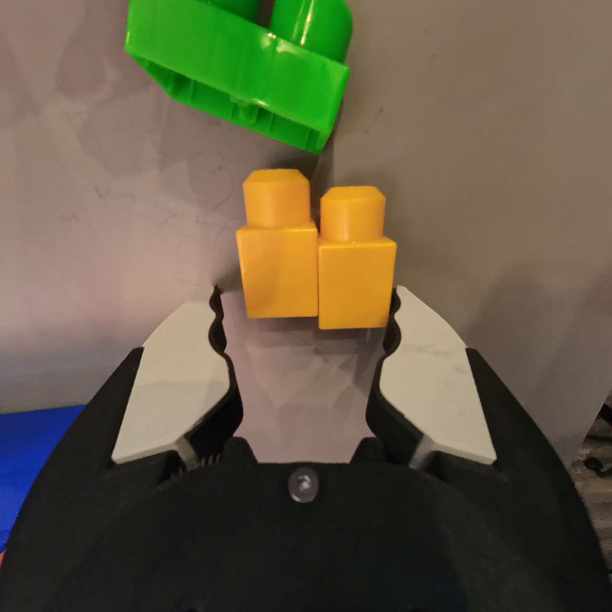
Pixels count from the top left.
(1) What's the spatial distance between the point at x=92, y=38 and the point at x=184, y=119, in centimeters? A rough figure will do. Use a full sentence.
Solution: The actual distance between the point at x=92, y=38 and the point at x=184, y=119 is close to 4 centimeters.
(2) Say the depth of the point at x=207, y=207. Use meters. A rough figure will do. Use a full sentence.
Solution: The camera is separated from the point at x=207, y=207 by 0.12 meters.
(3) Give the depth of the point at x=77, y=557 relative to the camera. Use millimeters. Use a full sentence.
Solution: Seen from the camera, the point at x=77, y=557 lies at a depth of 43 millimeters.
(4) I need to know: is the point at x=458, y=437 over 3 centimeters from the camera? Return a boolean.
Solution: true
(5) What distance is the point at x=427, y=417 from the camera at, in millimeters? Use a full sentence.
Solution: The point at x=427, y=417 lies at roughly 65 millimeters from the camera.
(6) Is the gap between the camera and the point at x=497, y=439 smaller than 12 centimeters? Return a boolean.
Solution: true
